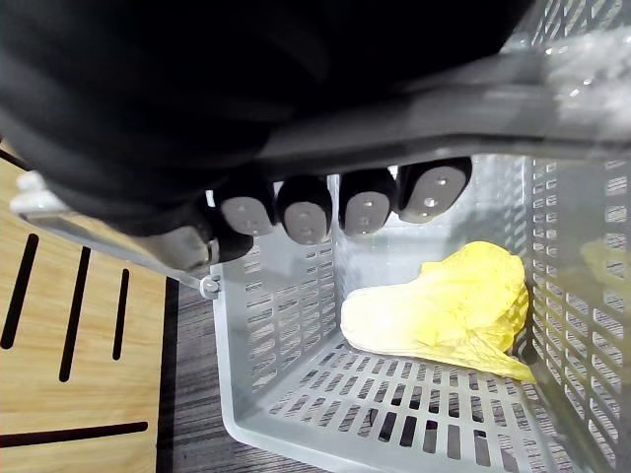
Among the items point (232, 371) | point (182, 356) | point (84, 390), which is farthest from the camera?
point (182, 356)

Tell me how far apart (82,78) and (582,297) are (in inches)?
9.78

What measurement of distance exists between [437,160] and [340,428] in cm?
22.4

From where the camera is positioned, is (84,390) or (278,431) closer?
(278,431)

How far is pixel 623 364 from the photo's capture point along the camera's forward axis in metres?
0.140

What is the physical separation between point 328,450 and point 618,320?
0.186 metres

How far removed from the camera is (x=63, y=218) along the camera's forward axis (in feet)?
0.306

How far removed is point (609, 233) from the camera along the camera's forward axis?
0.154 m

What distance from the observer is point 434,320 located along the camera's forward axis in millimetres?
295

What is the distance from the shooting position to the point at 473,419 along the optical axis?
22.1 centimetres

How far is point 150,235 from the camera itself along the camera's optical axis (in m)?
0.079

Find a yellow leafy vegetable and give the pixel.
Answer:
[444,310]

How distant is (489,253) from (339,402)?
20.3 cm

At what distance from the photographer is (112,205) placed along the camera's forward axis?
0.064m

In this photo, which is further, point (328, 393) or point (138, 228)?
point (328, 393)

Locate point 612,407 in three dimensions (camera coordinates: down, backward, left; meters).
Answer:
(0.081, -0.146, -0.154)

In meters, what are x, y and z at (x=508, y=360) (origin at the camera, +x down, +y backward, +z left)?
(0.103, -0.273, -0.184)

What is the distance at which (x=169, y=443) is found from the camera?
2.436 feet
